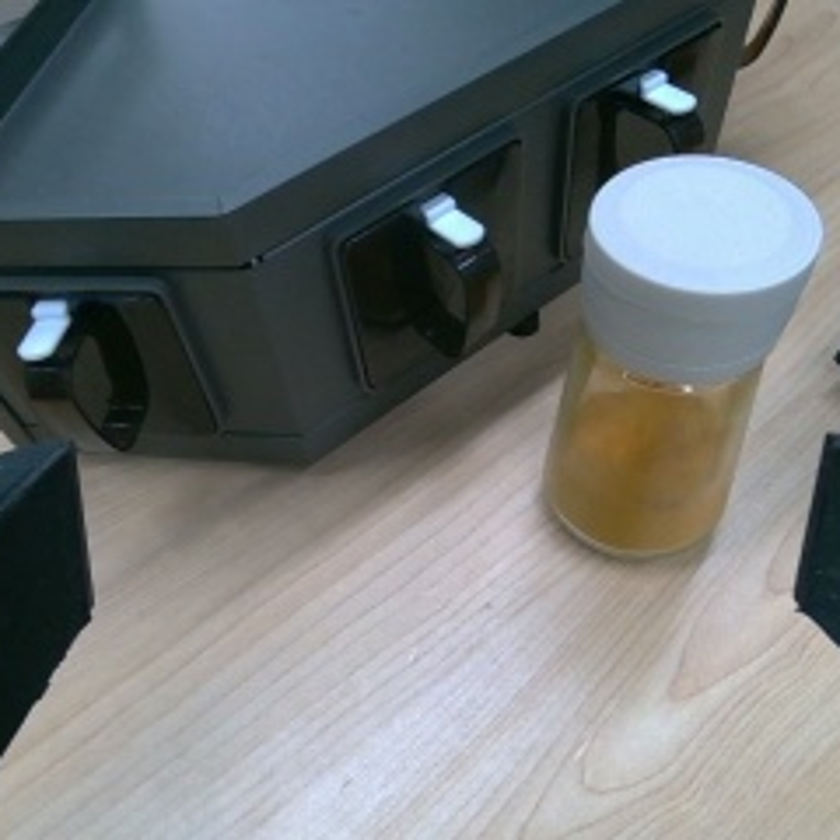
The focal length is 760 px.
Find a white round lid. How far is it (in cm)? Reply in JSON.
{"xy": [701, 225], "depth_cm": 19.0}
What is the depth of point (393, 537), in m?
0.29
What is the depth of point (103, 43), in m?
0.33
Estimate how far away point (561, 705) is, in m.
0.25
